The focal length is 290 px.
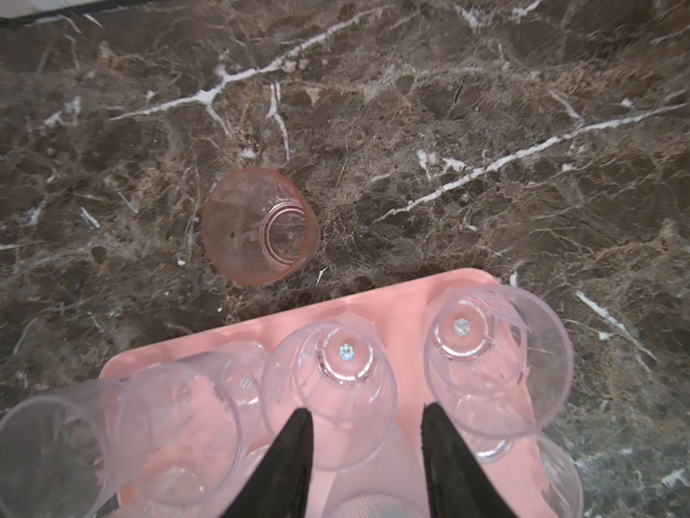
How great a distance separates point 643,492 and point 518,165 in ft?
0.930

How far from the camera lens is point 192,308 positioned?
292mm

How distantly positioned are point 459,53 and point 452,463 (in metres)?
0.298

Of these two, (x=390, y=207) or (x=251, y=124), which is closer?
(x=390, y=207)

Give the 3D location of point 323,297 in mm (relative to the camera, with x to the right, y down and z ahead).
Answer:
(-19, 33, 272)

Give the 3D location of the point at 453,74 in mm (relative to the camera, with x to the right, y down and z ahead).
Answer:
(99, -157, 254)

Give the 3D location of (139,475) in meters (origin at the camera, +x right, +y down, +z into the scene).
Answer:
(-0.129, 0.129, 0.197)

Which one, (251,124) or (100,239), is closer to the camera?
(251,124)

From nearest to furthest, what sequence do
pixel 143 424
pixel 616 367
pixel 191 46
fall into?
1. pixel 143 424
2. pixel 616 367
3. pixel 191 46

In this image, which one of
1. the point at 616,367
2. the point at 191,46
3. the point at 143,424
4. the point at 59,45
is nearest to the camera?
the point at 143,424

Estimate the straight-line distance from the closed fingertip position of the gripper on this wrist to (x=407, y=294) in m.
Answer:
0.168

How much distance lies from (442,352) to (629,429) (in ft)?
0.559

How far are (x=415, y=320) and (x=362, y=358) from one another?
5.7 centimetres

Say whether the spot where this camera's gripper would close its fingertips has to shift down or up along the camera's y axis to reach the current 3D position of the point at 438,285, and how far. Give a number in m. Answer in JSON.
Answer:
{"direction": "up", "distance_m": 0.028}

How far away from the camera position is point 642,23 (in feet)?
0.751

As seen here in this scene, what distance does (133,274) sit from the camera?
0.301m

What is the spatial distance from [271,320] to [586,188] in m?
0.300

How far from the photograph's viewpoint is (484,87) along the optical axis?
250 mm

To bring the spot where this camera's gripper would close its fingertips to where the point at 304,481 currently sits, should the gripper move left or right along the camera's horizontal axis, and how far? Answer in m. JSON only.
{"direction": "left", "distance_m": 0.018}

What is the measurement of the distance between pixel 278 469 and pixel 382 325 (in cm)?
19.7

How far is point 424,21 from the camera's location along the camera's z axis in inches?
10.18

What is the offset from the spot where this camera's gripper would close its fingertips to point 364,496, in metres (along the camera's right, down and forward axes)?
(0.005, 0.078, 0.073)

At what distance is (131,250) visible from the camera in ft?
0.990

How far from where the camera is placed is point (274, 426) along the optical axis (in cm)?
18.4

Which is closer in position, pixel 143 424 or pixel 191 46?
pixel 143 424

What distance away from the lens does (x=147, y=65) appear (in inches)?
11.81

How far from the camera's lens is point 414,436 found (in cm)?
25.6
